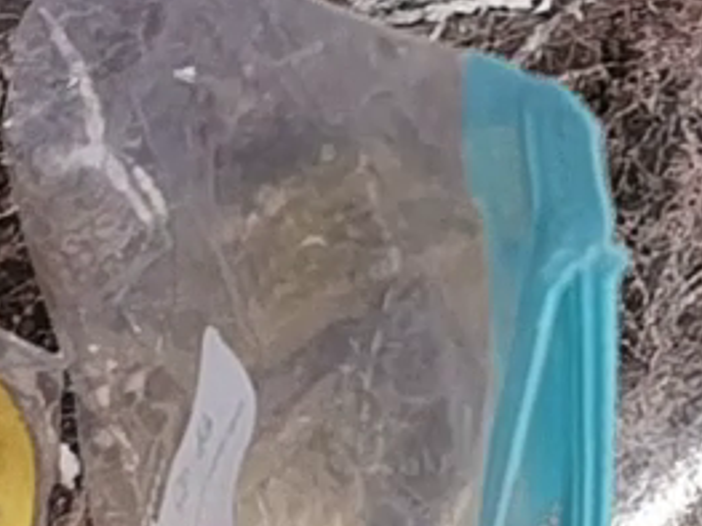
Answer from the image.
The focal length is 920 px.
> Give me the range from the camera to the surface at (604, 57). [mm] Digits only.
280
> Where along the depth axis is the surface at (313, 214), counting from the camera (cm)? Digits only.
25.5
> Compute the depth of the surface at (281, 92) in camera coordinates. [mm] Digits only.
254
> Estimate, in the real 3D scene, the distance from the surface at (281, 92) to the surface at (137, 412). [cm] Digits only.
9.6
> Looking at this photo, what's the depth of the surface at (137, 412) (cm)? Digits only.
22.7
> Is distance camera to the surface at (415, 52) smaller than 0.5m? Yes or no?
yes
